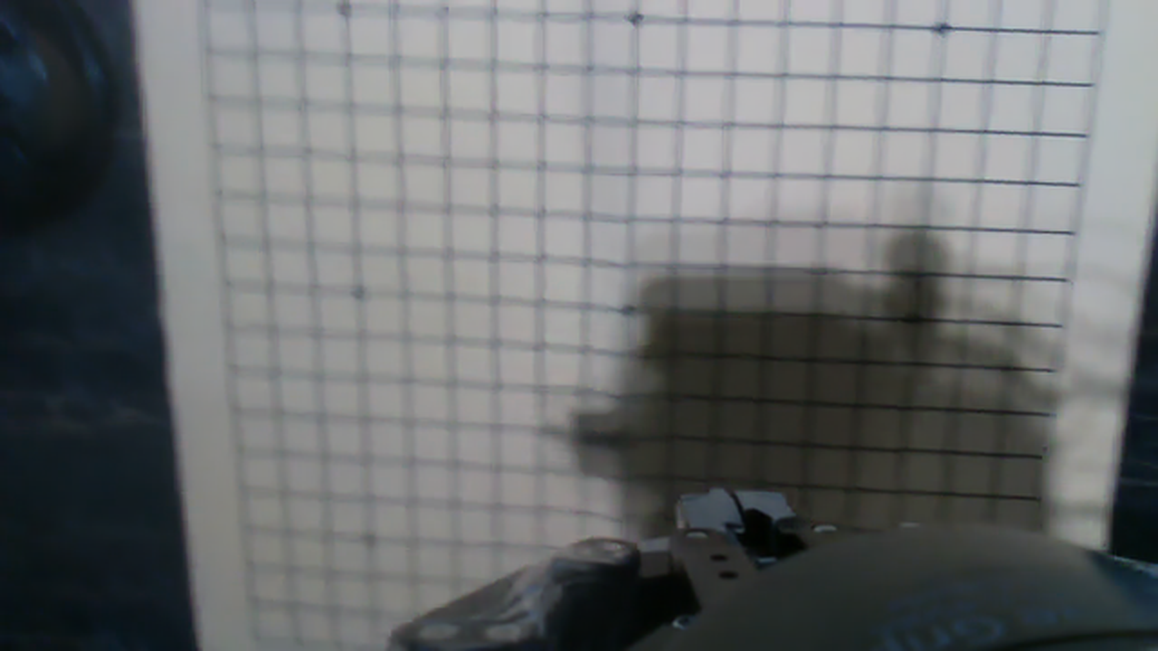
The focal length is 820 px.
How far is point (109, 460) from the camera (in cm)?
45.8
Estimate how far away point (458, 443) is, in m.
0.439
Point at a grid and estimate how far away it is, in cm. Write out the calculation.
Position in the image: (648, 241)
Edge pixels: (227, 322), (1063, 322)
Size in the image = 1063 - 227 = 836 px
Real size ≈ 42.2 cm
Depth = focal length × real size / size in the image = 820 × 42.2 / 836 = 41.4 cm
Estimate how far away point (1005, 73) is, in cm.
37.6
